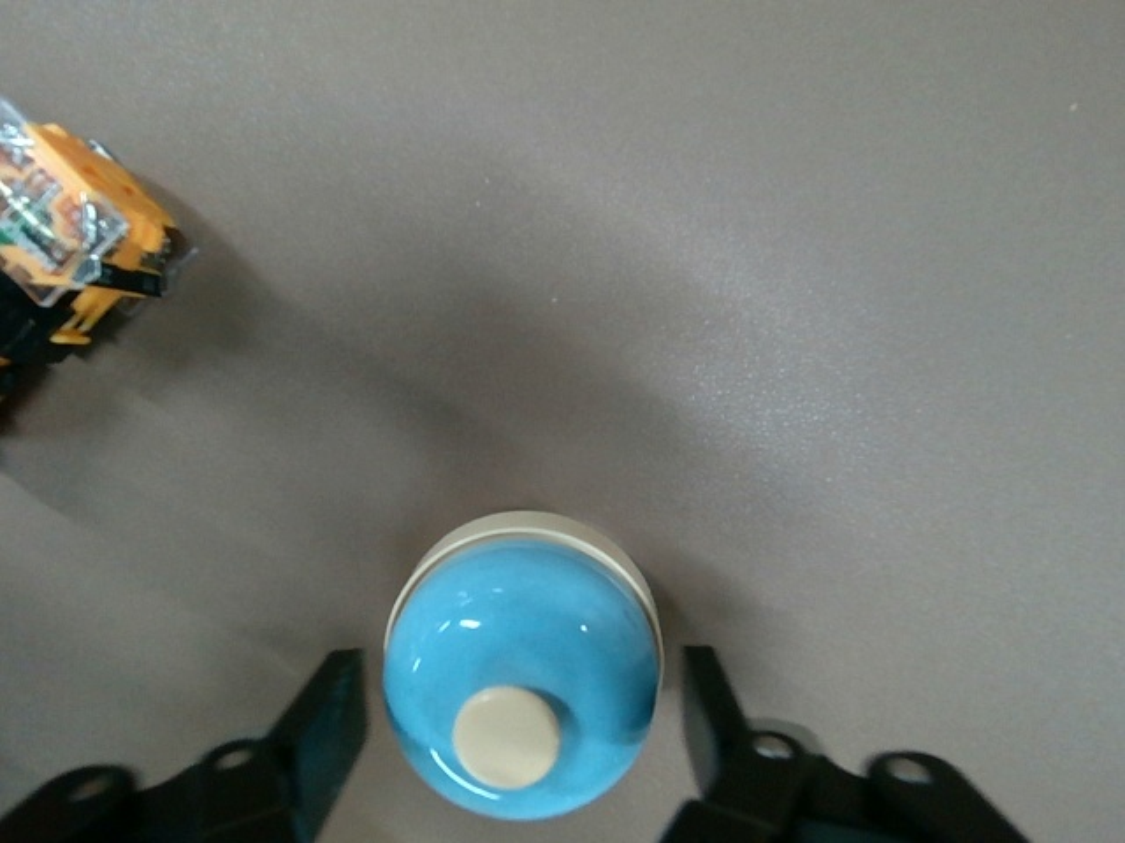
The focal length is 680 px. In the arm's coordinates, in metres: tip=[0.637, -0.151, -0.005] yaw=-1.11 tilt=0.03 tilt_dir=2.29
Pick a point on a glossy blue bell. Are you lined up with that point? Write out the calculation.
Glossy blue bell: pixel (524, 677)
Going straight down, the gripper lands at: (521, 671)
Gap right in the image ≈ 0.004 m
Gap up in the image ≈ 0.018 m
Image right, in the arm's axes = (cos(yaw), sin(yaw)) = (cos(-1.11), sin(-1.11)) = (0.445, -0.896)
Image up, in the arm's axes = (-sin(yaw), cos(yaw)) = (0.896, 0.445)
Move = gap right * image right + gap up * image up = 0.004 * (0.445, -0.896) + 0.018 * (0.896, 0.445) = (0.018, 0.004) m
Target = tip + move = (0.637, -0.151) + (0.018, 0.004) = (0.655, -0.147) m
Length of the move = sqrt(0.018^2 + 0.004^2) = 0.018 m
Lined up (within 0.02 m)? 0.018 < 0.02, so yes
